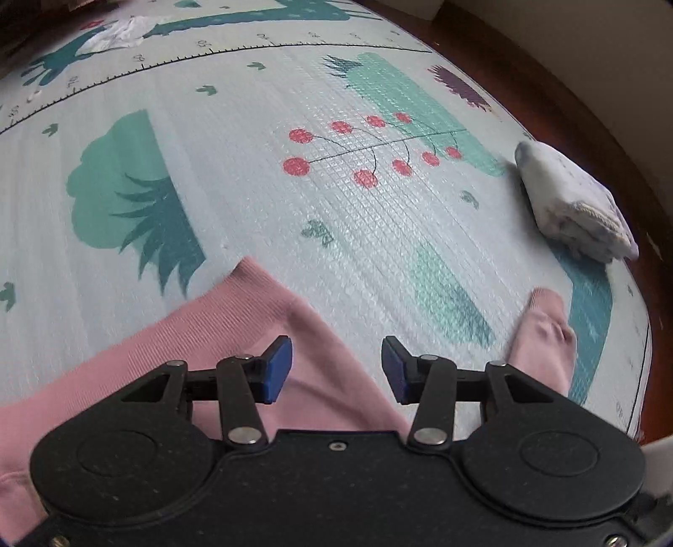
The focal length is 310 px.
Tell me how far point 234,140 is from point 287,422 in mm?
240

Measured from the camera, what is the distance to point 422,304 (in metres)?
0.239

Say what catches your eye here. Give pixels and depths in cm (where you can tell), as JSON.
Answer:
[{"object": "folded white garment", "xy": [576, 202], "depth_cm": 29.6}, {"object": "pink fabric", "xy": [210, 332], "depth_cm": 17.1}, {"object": "sleeve cuff", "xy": [547, 301], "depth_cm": 28.6}, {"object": "crumpled white cloth", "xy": [117, 35]}]

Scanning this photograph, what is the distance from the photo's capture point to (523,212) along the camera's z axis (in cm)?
35.6

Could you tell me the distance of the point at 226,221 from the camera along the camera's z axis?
221 mm

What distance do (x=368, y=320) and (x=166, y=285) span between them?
142 millimetres

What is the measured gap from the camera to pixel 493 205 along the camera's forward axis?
1.101 ft

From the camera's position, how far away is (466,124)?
42.2 centimetres

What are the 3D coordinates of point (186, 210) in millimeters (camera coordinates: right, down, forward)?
(-116, -47, 216)

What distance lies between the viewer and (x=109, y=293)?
0.169 m

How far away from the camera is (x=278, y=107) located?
0.996ft

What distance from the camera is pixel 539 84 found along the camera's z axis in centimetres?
88.5

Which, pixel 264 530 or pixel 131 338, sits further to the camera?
pixel 131 338

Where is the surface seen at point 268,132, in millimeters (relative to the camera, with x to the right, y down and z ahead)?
(-69, -137, 280)

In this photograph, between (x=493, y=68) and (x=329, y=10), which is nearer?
(x=329, y=10)

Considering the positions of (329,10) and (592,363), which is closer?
(592,363)

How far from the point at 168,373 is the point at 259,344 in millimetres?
97

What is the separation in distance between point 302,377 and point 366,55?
519 millimetres
